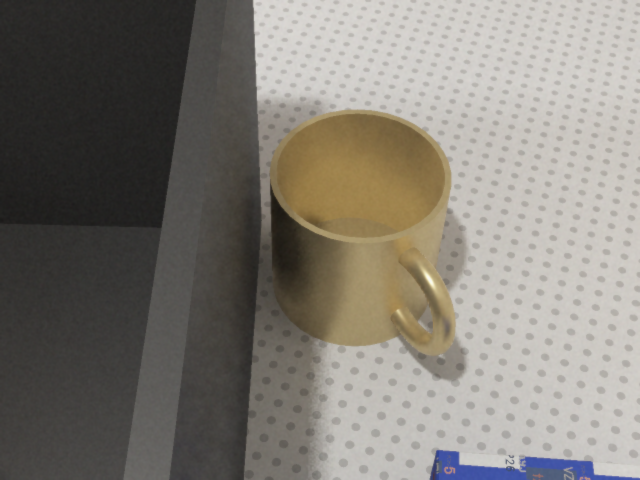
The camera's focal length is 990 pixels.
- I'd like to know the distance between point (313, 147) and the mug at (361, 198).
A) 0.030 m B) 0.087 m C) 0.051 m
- C
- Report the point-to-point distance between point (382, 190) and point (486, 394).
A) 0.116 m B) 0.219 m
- A
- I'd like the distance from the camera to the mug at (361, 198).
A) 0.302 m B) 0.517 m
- B
